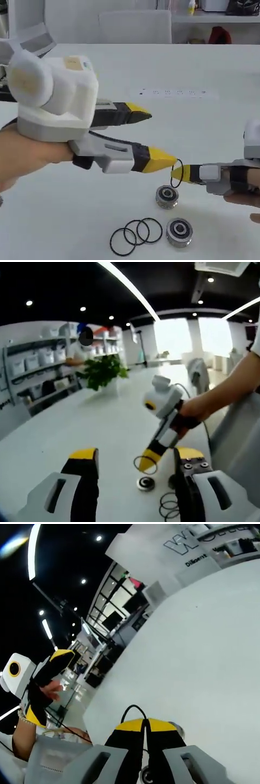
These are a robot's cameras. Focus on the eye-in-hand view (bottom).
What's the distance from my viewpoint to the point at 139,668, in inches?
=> about 14.7 inches
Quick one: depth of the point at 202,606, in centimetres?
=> about 32.7 centimetres
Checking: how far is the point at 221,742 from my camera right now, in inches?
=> about 2.7 inches
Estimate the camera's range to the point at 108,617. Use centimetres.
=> about 274.4 centimetres
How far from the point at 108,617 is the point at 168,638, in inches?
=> about 103.0 inches
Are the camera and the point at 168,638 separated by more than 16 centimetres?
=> yes
